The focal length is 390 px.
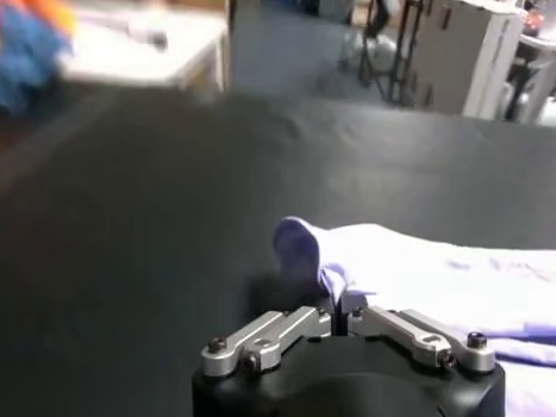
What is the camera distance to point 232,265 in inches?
11.84

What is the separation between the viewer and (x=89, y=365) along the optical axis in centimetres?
23.2

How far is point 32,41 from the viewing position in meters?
0.545

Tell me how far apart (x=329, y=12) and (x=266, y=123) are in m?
5.782

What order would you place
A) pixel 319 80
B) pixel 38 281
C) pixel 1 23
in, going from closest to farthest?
pixel 38 281 < pixel 1 23 < pixel 319 80

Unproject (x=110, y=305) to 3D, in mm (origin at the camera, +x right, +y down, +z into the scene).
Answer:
(-108, 63, 267)

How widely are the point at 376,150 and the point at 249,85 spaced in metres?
2.830

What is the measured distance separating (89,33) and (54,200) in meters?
0.630

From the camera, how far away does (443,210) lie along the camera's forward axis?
37.2cm

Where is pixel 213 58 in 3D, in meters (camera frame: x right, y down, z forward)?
(-0.175, -0.414, 1.107)

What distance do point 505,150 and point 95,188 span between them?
1.589 feet

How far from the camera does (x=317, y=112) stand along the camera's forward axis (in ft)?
1.805

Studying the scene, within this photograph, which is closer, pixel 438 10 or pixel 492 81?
pixel 492 81

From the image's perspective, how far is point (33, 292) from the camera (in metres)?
0.274

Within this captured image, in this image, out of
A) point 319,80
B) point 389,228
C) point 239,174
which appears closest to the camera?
point 389,228

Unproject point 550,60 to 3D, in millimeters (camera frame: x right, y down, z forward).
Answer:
(899, -490, 1191)

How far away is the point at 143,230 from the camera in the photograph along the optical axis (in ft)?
1.083

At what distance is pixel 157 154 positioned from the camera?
0.432m

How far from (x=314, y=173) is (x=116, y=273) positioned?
0.706 ft

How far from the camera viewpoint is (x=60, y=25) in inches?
24.43

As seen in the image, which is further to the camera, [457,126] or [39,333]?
[457,126]

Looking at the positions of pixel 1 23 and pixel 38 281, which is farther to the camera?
pixel 1 23

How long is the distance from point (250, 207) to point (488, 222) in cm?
22.8
